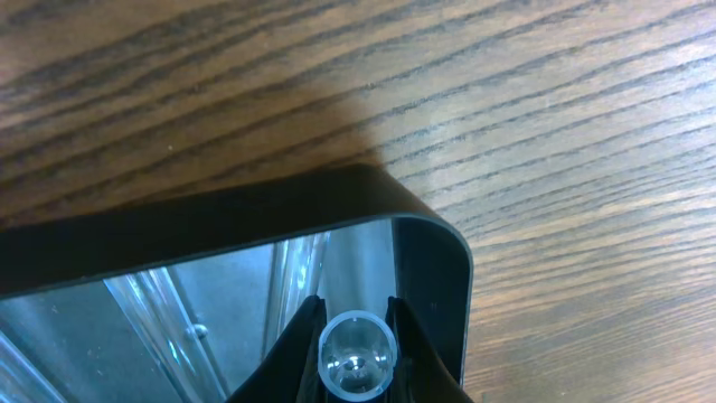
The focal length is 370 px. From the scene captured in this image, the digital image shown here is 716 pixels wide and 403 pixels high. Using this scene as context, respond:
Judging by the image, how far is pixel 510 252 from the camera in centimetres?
15.5

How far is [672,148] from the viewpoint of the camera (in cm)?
14.3

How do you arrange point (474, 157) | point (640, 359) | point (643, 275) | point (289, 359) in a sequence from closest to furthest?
point (289, 359) < point (474, 157) < point (643, 275) < point (640, 359)

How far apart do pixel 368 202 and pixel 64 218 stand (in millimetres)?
95

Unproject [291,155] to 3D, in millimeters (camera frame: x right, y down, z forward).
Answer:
(-21, -16, 114)

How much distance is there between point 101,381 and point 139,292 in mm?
50

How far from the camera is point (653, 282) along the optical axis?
0.608ft

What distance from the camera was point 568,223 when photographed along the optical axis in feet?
0.502

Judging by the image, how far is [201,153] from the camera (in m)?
0.109

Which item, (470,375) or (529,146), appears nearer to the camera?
(529,146)

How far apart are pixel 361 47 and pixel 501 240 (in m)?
0.095

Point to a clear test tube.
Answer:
[357, 349]

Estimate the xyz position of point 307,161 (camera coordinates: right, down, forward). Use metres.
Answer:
(-0.016, -0.014, 0.117)

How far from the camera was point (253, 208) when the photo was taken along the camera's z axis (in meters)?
0.095

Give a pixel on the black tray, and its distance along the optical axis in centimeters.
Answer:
[224, 233], 8.2 centimeters

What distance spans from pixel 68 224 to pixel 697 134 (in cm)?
22.4

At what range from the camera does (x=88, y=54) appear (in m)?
0.091

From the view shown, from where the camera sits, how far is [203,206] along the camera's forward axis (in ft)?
0.339

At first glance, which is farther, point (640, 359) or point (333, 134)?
point (640, 359)
